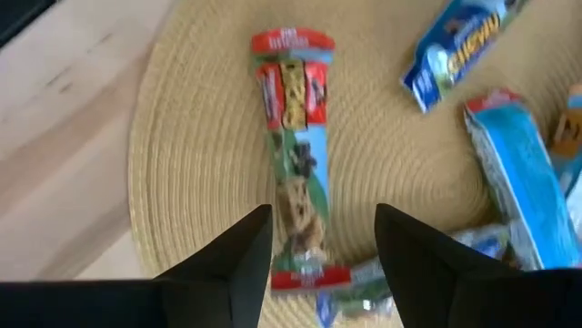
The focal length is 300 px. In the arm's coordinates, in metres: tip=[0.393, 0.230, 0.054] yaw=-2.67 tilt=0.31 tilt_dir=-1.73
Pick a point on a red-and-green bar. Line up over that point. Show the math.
Red-and-green bar: at (296, 156)
Spot straight below the gripper: (305, 196)
Error right in the image ≈ -0.005 m
Error up in the image ≈ 0.018 m
Image right, in the arm's axes = (cos(yaw), sin(yaw)) = (cos(-2.67), sin(-2.67)) = (-0.891, -0.454)
Image up, in the arm's axes = (-sin(yaw), cos(yaw)) = (0.454, -0.891)
Move = error right × image right + error up × image up = -0.005 × (-0.891, -0.454) + 0.018 × (0.454, -0.891) = (0.013, -0.014) m
Goal = tip + move = (0.393, 0.230) + (0.013, -0.014) = (0.406, 0.216) m
Distance to move = √(0.013² + (-0.014)²) = 0.019 m
Lined up already (within 0.02 m)? 0.019 < 0.02, so yes
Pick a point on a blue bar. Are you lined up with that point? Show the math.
Blue bar: at (456, 50)
Spot straight below the gripper: (305, 196)
Error right in the image ≈ 0.076 m
Error up in the image ≈ 0.070 m
Image right, in the arm's axes = (cos(yaw), sin(yaw)) = (cos(-2.67), sin(-2.67)) = (-0.891, -0.454)
Image up, in the arm's axes = (-sin(yaw), cos(yaw)) = (0.454, -0.891)
Move = error right × image right + error up × image up = 0.076 × (-0.891, -0.454) + 0.070 × (0.454, -0.891) = (-0.036, -0.097) m
Goal = tip + move = (0.393, 0.230) + (-0.036, -0.097) = (0.357, 0.133) m
Distance to move = √((-0.036)² + (-0.097)²) = 0.103 m
Lined up (within 0.02 m)? 0.103 ≥ 0.02, so no
